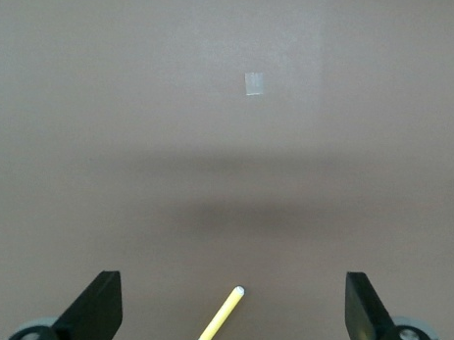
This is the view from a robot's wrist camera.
What left/right and up/down correction puts the yellow pen @ 217,323 dead ahead of the jaws?
[A] right 0.050 meters and up 0.243 meters
[B] left 0.050 meters and down 0.243 meters
[C] left 0.050 meters and up 0.243 meters
[D] right 0.050 meters and down 0.243 meters
B
What is the forward (approach-axis) distance from the jaw tips to the yellow pen @ 217,323?
[A] 0.366 meters
[B] 1.074 meters
[C] 1.840 meters
[D] 0.627 meters
A
